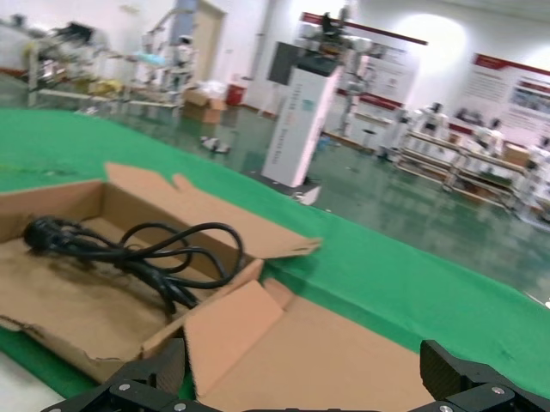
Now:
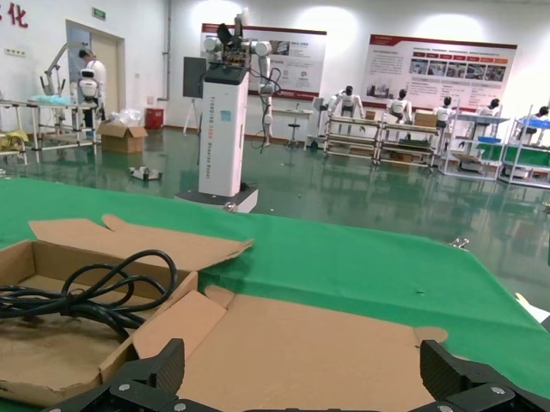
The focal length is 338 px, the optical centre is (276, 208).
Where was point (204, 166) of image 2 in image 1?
[272, 151]
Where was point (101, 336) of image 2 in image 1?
[148, 301]
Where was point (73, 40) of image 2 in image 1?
[181, 7]
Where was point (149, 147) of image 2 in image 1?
[223, 121]
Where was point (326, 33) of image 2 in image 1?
[427, 43]
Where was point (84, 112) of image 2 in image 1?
[174, 75]
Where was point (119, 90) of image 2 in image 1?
[209, 61]
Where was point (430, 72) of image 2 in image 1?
[533, 106]
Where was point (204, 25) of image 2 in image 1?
[304, 14]
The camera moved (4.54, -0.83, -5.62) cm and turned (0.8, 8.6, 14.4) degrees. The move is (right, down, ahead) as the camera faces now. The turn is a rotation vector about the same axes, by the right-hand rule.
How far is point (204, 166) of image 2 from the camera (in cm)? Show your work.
Same point in image 1: (272, 151)
Lens distortion: small
Without the rotation = (272, 151) rotated by (-0.8, -8.6, -14.4) degrees = (208, 164)
Parallax in x = 208 − 204 = 4 px, too small to triangulate
Depth by eye ≈ 268.6 cm
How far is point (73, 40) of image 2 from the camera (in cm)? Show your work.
Same point in image 1: (181, 7)
Lens distortion: small
Without the rotation = (181, 7) rotated by (-0.8, -8.6, -14.4) degrees = (74, 38)
Parallax in y = 38 − 40 = -2 px, too small to triangulate
Depth by eye ≈ 538.3 cm
